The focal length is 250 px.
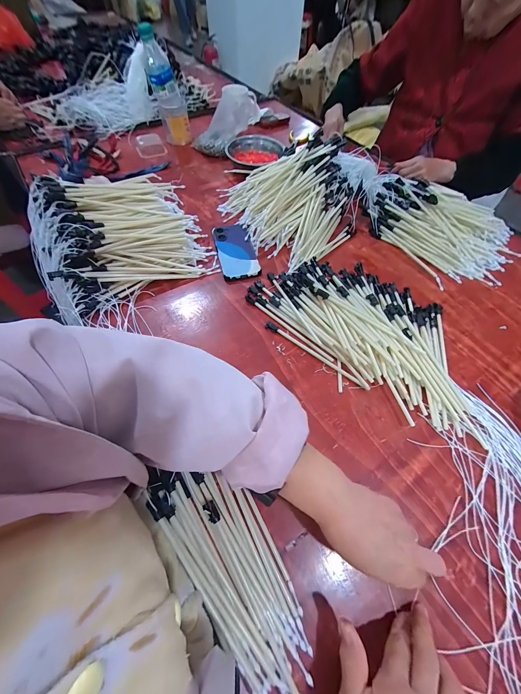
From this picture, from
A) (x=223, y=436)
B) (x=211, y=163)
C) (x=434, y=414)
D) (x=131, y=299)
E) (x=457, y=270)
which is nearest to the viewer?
(x=223, y=436)

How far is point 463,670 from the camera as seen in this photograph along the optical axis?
248 mm

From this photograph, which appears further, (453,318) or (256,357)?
(453,318)

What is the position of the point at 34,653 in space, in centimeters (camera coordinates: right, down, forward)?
(-11.0, 15.0, 12.2)

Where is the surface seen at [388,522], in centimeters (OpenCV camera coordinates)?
(13.0, 17.8, 25.3)

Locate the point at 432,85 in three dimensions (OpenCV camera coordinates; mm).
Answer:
(435, -662, 630)

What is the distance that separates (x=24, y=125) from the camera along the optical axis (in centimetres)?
80.1

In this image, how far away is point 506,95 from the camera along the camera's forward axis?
61.4 cm

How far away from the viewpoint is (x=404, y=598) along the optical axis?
27.5 centimetres

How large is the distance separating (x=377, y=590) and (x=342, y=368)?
0.272 m

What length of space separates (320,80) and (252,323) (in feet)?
5.075

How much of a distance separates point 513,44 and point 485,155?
215 mm

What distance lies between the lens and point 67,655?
5.31 inches

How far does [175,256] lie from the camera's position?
19.62 inches

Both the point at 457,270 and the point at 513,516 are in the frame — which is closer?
the point at 513,516

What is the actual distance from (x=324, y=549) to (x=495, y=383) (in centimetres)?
37.7

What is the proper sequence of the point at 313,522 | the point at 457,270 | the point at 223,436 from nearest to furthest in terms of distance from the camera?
1. the point at 223,436
2. the point at 313,522
3. the point at 457,270

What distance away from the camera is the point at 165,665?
0.552ft

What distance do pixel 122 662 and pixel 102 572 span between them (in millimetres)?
54

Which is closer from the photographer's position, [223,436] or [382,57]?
[223,436]

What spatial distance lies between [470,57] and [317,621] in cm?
113.6

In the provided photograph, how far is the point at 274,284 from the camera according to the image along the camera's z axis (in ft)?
1.663

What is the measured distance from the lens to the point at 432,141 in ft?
2.350
